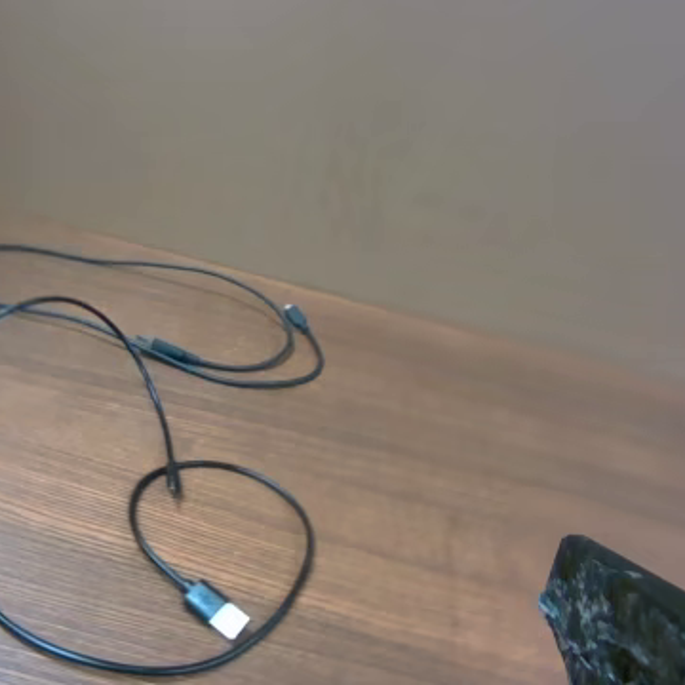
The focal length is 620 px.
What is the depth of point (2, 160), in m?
0.631
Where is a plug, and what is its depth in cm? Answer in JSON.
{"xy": [208, 602], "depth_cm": 28.4}
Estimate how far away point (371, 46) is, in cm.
52.2
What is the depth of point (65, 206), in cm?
64.3
